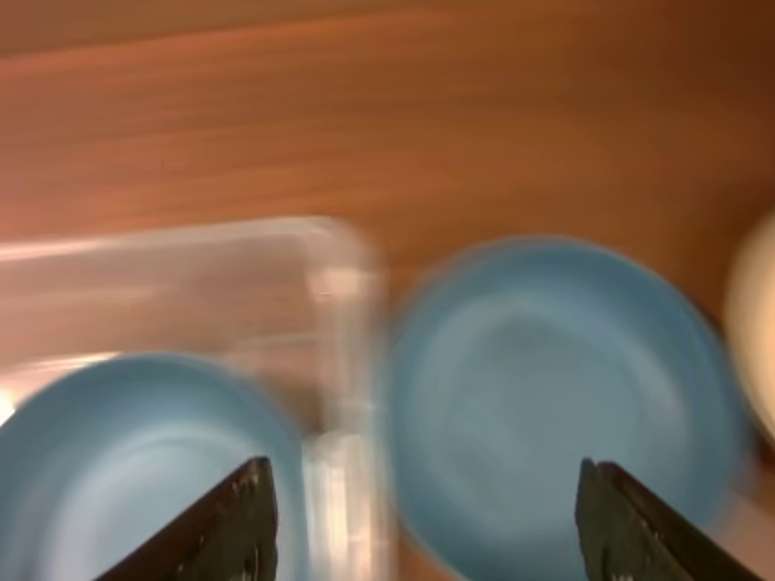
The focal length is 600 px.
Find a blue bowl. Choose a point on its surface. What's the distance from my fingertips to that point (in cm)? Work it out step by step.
Where the fingertips would meet: pixel (441, 485), depth ≈ 9.5 cm
Blue bowl: pixel (560, 362), depth ≈ 37.9 cm
Forward = object depth − fingertip depth = 37.9 − 9.5 = 28.4 cm
Right of the fingertips ≈ 7.5 cm
Down from the fingertips ≈ 2.6 cm
Distance = √(forward² + right² + down²) = √(28.4² + 7.5² + 2.6²) = 29.5 cm
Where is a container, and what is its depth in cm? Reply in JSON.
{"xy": [251, 295], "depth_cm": 39.1}
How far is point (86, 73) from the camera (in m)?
0.470
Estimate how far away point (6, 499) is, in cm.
30.2
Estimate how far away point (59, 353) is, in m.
0.376
